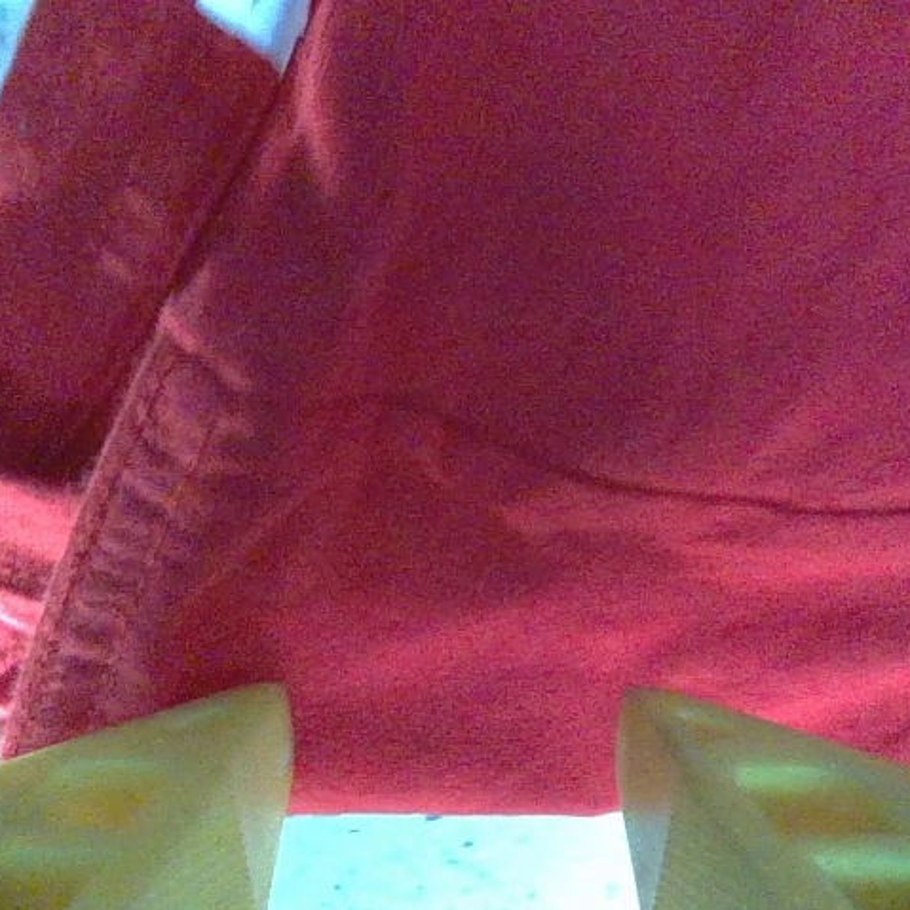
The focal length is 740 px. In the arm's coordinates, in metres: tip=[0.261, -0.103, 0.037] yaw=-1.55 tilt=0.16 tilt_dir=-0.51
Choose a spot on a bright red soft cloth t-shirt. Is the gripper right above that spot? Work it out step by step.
Bright red soft cloth t-shirt: pixel (470, 379)
Spot straight below the gripper: (443, 651)
Gap right in the picture ≈ 0.005 m
Gap up in the picture ≈ 0.041 m
Picture right, in the arm's axes = (cos(yaw), sin(yaw)) = (cos(-1.55), sin(-1.55)) = (0.021, -1.000)
Picture up, in the arm's axes = (-sin(yaw), cos(yaw)) = (1.000, 0.021)
Move = gap right × picture right + gap up × picture up = 0.005 × (0.021, -1.000) + 0.041 × (1.000, 0.021) = (0.041, -0.004) m
New position = tip + move = (0.261, -0.103) + (0.041, -0.004) = (0.302, -0.107) m
Length of the move = √(0.041² + (-0.004)²) = 0.041 m
Lined up (within 0.02 m)? 0.041 ≥ 0.02, so no
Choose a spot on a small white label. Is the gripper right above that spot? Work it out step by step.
Small white label: pixel (266, 27)
Spot straight below the gripper: (443, 651)
Gap right in the picture ≈ -0.018 m
Gap up in the picture ≈ 0.081 m
Picture right, in the arm's axes = (cos(yaw), sin(yaw)) = (cos(-1.55), sin(-1.55)) = (0.021, -1.000)
Picture up, in the arm's axes = (-sin(yaw), cos(yaw)) = (1.000, 0.021)
Move = gap right × picture right + gap up × picture up = -0.018 × (0.021, -1.000) + 0.081 × (1.000, 0.021) = (0.081, 0.020) m
New position = tip + move = (0.261, -0.103) + (0.081, 0.020) = (0.342, -0.083) m
Length of the move = √(0.081² + 0.020²) = 0.083 m
Lined up (within 0.02 m)? 0.083 ≥ 0.02, so no
